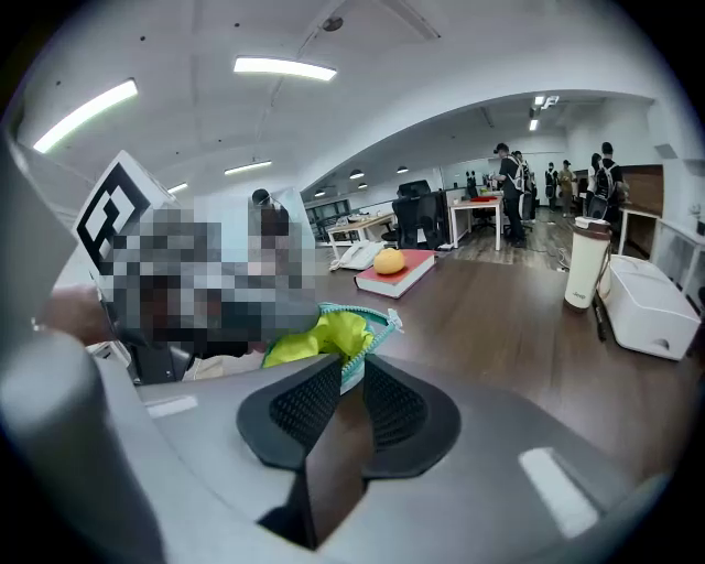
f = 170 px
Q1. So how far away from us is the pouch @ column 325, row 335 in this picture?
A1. I'd say 153mm.

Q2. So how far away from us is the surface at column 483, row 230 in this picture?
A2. I'd say 2997mm.

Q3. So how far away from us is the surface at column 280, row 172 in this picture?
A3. I'd say 4138mm.

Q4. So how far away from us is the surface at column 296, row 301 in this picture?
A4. I'd say 118mm.

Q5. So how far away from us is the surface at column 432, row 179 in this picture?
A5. I'd say 4821mm.

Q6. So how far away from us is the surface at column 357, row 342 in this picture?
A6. I'd say 151mm.

